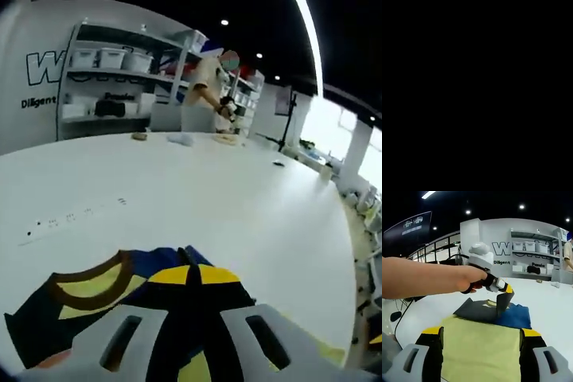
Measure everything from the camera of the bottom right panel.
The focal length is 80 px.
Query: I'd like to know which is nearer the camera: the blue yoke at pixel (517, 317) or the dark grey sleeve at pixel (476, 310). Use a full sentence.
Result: Of the blue yoke at pixel (517, 317) and the dark grey sleeve at pixel (476, 310), nearest the camera position is the blue yoke.
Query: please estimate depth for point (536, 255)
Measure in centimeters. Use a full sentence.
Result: From the look of it, point (536, 255) is 209.1 cm from the camera.
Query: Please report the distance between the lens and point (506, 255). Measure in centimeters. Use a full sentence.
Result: The camera depth at point (506, 255) is 247.5 cm.
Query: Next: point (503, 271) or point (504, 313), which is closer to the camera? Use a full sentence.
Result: In the comparison between point (503, 271) and point (504, 313), the closer to the camera is point (504, 313).
